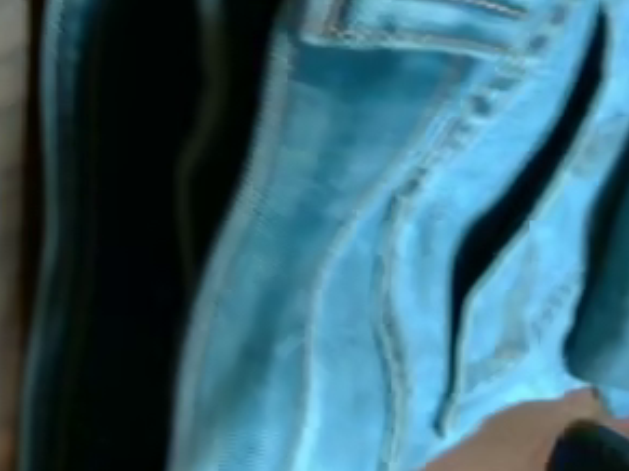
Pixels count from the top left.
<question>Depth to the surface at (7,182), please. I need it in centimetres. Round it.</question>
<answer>12</answer>
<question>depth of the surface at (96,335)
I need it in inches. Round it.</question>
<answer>5</answer>
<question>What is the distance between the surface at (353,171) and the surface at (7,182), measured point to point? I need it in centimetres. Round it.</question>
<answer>6</answer>
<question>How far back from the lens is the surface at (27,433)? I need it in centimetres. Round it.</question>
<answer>15</answer>
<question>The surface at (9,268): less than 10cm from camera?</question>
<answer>no</answer>
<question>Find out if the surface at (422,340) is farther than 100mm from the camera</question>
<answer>yes</answer>
